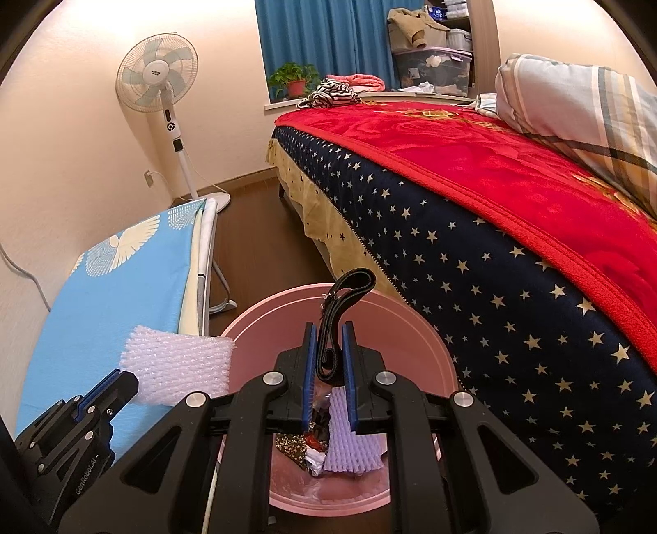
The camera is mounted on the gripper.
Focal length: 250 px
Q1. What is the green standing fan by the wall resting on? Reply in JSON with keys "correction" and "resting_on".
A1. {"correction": "the standing fan is white, not green", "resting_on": "the floor"}

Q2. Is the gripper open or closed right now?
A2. Nearly closed, gripping a black strap

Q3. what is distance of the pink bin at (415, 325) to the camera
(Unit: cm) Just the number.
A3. 26.1

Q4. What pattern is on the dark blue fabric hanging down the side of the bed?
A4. It is covered in pale gold stars of different sizes.

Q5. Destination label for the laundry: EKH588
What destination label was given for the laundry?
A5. EKH588

